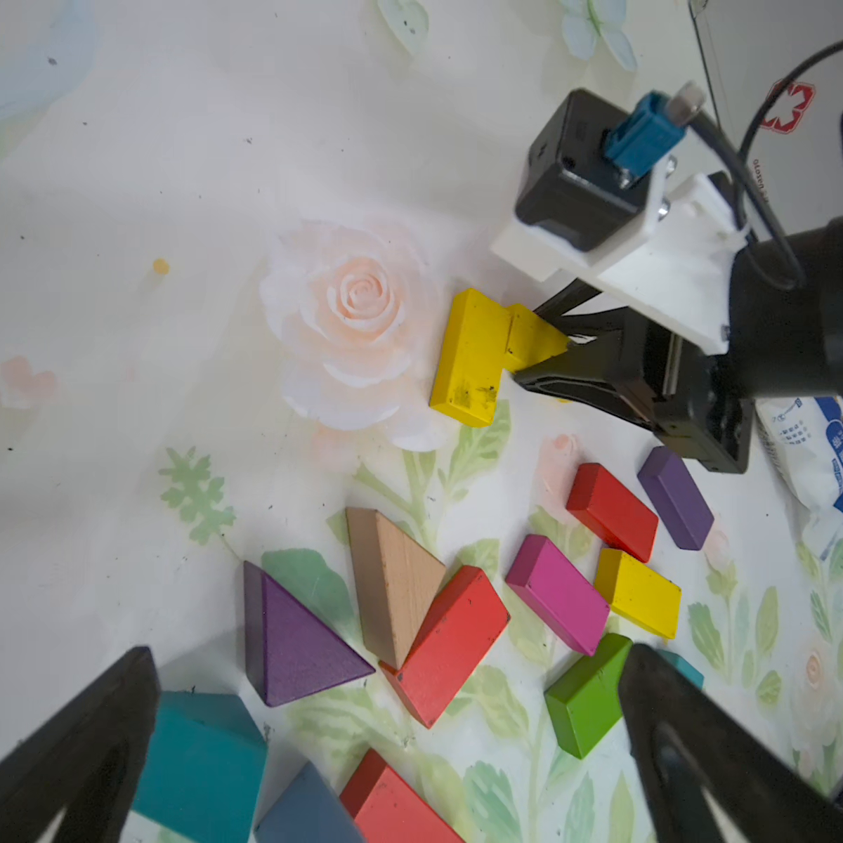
With respect to the gripper tips, the lateral displacement of the purple triangle located at (299,657) is 33 millimeters to the left.
The left/right gap between the gripper fingers and the purple brick located at (664,475) measures 174 millimeters to the right.
To be in line with the tan triangle located at (397,572), the fingertips should slide 1 millimeter to the right.
Distance from the fingertips to the yellow brick located at (641,595): 238 millimeters.
From the lens, the purple triangle located at (299,657) is about 162 millimeters away.
Along the gripper's pointing direction, the tan triangle located at (397,572) lies ahead of the fingertips by 76 millimeters.
